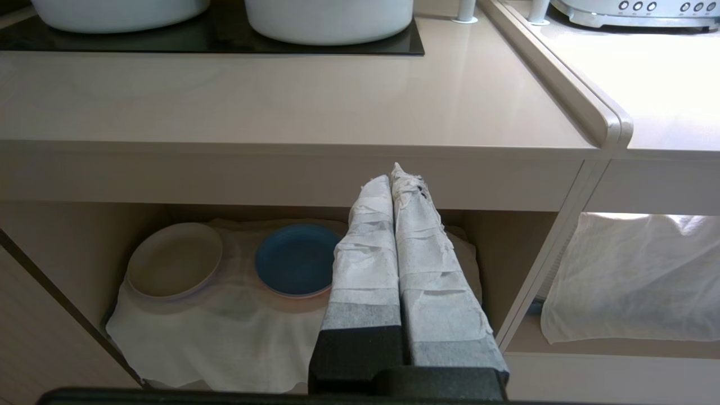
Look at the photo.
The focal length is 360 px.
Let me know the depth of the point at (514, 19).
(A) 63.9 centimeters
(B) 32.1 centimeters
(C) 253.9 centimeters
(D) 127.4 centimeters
(A) 63.9 centimeters
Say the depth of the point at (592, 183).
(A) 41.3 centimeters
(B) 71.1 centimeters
(A) 41.3 centimeters
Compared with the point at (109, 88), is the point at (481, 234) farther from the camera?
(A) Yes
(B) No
(A) Yes
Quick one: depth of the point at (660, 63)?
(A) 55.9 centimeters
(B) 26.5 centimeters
(A) 55.9 centimeters
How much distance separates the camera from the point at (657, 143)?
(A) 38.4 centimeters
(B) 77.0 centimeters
(A) 38.4 centimeters
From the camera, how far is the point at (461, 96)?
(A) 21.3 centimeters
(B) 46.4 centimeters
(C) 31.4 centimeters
(B) 46.4 centimeters
